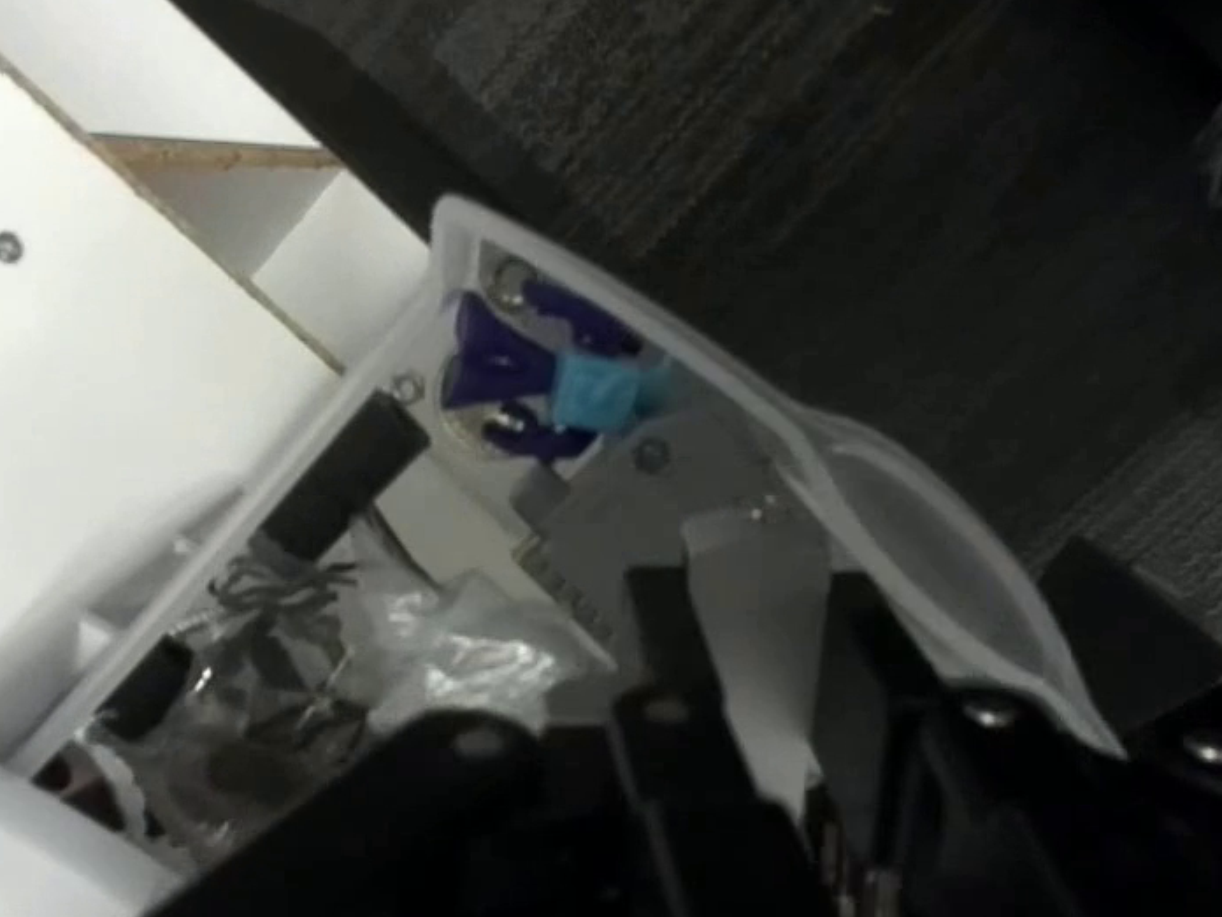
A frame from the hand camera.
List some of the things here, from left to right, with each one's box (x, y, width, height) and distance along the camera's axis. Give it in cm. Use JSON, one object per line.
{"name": "white plastic container", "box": [12, 197, 1110, 574], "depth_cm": 17.9}
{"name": "clear plastic bag", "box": [123, 539, 242, 322], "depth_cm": 22.1}
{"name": "clear plastic bag", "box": [346, 525, 258, 208], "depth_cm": 22.0}
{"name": "purple plastic clamp", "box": [441, 293, 116, 115], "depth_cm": 20.2}
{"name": "purple plastic clamp", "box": [481, 401, 114, 63], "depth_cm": 20.7}
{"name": "purple plastic clamp", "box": [523, 278, 120, 79], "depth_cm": 19.9}

